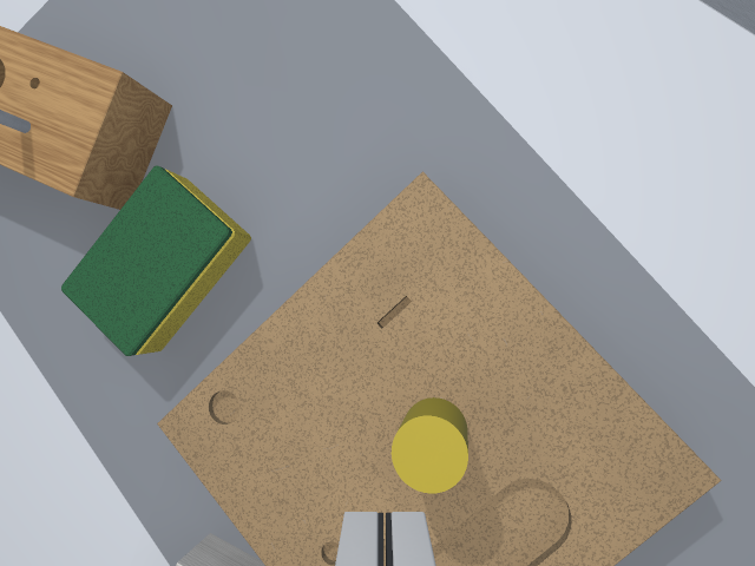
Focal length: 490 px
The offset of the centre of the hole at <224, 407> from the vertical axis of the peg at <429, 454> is 11.1 centimeters.
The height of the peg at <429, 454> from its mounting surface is 3.9 centimeters.
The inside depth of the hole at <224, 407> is 0.4 centimeters.
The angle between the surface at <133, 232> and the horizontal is 0 deg.
